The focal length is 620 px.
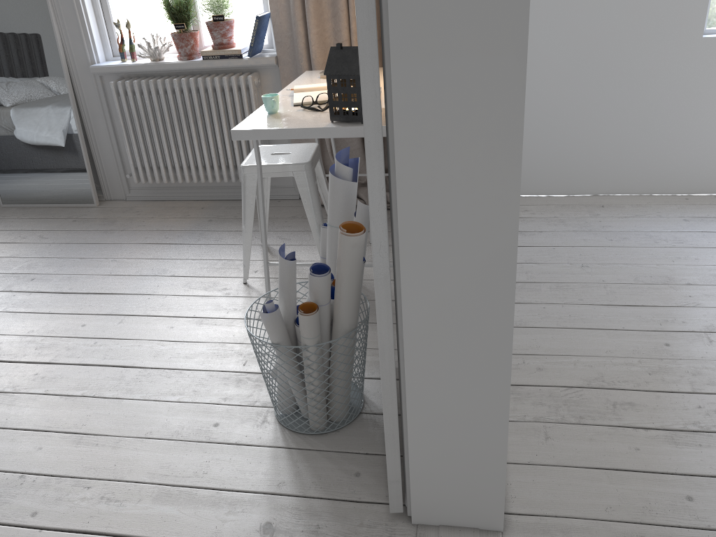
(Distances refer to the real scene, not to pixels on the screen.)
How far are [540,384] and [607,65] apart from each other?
188 cm

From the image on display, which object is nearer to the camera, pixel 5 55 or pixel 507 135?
pixel 507 135

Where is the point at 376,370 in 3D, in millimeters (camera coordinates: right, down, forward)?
(64, 360, 2137)

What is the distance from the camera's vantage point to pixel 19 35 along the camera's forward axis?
347 centimetres

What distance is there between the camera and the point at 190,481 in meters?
1.75

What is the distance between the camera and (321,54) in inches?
124

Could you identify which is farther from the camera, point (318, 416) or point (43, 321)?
point (43, 321)

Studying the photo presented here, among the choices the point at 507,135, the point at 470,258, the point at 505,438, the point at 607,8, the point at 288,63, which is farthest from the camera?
the point at 288,63

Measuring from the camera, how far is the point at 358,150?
334cm

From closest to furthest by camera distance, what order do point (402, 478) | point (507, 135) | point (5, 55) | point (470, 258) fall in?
point (507, 135), point (470, 258), point (402, 478), point (5, 55)

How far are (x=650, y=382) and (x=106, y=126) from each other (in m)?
3.19

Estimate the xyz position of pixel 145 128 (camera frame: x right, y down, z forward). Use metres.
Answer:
(-1.21, -0.79, 3.53)

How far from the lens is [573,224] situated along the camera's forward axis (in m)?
3.09

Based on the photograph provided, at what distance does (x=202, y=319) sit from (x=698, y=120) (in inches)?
103

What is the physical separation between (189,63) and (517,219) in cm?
271

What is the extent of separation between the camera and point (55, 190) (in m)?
3.83

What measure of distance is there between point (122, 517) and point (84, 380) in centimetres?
71

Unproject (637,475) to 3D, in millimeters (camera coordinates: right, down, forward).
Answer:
(743, 557, 1649)

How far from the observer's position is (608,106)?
10.5 ft

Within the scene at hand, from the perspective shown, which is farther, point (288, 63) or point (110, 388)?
point (288, 63)

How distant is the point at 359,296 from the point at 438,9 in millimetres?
857

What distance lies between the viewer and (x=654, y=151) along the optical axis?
128 inches

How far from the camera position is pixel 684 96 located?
310 cm
